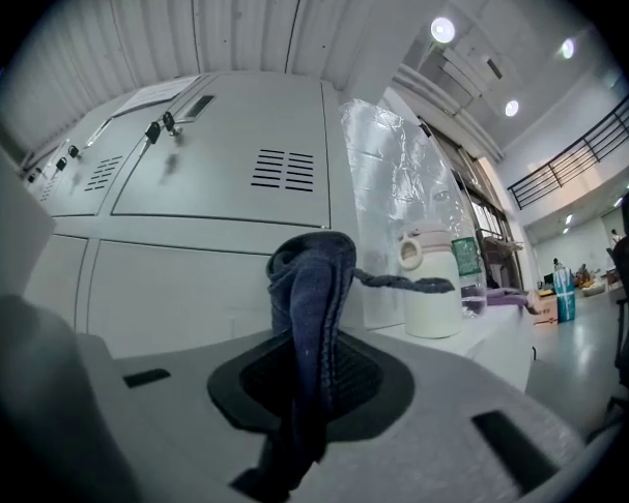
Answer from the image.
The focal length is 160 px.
From where the picture was taken, the cloth at 315,297 is about 8.7 cm away.
Taking depth into account, point 344,358 and the cloth at 315,297 are 3.9 cm apart.
Depth comparison of point 344,358 and point 223,257: the farther is point 223,257.
The camera sees point 182,230 at a depth of 12.0 cm.
From the lens, point 257,206 is about 14.4 cm away.
Point 399,214 is at a depth of 26.6 cm.
The distance from the camera to point 174,306 is 10.1 cm.
